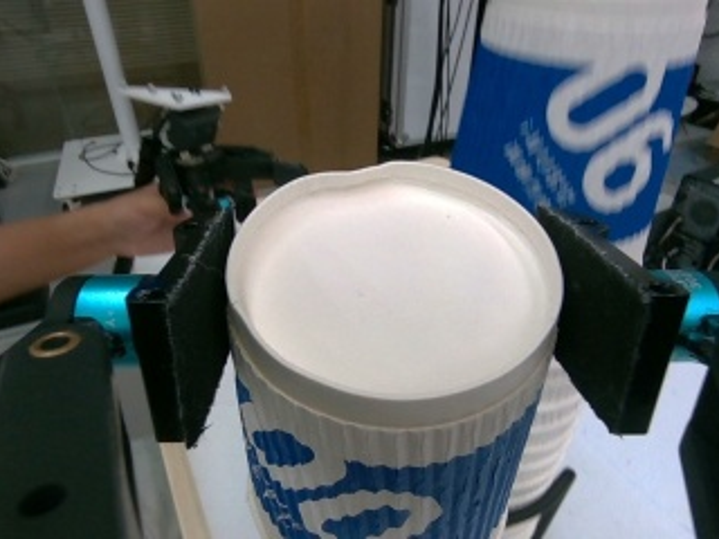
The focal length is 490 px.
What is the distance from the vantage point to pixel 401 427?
0.075 metres

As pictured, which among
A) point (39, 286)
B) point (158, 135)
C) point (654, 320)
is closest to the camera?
point (654, 320)

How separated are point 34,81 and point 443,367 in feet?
9.172

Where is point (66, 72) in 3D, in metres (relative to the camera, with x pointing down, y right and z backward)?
(-0.938, -1.399, -2.271)

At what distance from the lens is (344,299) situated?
0.086m

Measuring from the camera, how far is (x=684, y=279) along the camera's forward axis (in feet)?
0.268

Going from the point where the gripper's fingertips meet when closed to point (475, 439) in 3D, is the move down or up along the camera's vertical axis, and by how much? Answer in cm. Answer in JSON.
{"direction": "down", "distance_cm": 2.1}

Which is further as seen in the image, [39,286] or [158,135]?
[39,286]

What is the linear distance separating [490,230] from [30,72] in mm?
2772

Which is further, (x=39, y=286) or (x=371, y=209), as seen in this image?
(x=39, y=286)

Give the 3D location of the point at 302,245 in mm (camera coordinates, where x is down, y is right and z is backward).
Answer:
(-5, -11, -94)

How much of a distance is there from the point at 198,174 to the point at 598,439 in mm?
405

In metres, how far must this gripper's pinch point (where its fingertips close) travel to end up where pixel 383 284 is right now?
0.025

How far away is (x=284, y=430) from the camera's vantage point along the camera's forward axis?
0.083m

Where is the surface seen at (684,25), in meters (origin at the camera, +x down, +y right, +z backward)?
(-0.067, 0.089, -0.136)

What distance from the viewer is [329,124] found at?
218.1 cm

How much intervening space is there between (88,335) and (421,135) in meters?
2.386

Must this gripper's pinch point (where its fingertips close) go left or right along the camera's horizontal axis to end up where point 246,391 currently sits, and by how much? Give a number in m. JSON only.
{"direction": "left", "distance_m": 0.027}

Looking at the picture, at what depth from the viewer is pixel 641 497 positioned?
37.2cm

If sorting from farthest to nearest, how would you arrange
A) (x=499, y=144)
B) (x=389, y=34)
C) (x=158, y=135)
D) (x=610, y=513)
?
(x=389, y=34) > (x=158, y=135) > (x=610, y=513) > (x=499, y=144)

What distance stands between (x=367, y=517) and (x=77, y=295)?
0.207 ft

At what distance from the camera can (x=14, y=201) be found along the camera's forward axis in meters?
2.031

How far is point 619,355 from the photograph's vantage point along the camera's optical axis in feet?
0.257

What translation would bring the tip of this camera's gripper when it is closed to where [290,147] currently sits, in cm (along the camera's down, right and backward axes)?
(-55.1, -31.2, -205.2)

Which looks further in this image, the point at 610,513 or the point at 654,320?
the point at 610,513

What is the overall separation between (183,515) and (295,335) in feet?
1.137

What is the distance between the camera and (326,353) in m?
0.078
